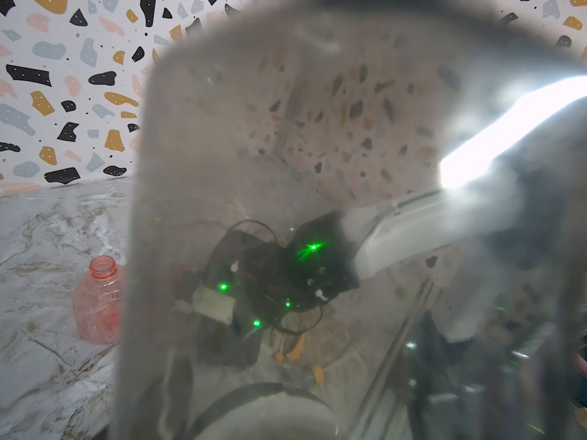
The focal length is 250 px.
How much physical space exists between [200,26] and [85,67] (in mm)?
262

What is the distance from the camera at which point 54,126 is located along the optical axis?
1.645 feet

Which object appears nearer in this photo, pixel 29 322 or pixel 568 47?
pixel 29 322

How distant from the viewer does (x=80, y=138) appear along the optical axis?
0.544 meters

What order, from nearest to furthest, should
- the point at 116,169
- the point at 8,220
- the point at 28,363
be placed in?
the point at 28,363 < the point at 8,220 < the point at 116,169

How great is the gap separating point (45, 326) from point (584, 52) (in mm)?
1073

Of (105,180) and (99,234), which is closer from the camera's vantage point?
(99,234)

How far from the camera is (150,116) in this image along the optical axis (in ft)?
1.838

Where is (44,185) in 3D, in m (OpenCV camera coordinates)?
(-0.527, -0.068, 0.539)

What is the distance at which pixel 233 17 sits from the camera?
596 mm

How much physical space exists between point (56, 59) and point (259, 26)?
15.83 inches

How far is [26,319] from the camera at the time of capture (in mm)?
361

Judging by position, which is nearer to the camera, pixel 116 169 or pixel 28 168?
pixel 28 168

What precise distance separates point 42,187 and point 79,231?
143mm

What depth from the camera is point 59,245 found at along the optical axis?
45.3 centimetres

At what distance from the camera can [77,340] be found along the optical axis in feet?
1.192

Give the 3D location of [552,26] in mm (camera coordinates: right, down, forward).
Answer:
(546, -381, 518)

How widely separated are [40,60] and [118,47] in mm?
126

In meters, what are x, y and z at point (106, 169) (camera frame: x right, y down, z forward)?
(-0.456, -0.114, 0.619)

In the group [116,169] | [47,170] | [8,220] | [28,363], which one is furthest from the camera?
[116,169]

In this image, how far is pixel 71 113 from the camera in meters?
0.509

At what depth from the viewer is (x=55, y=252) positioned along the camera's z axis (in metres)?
0.440

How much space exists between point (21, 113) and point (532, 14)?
1.028m
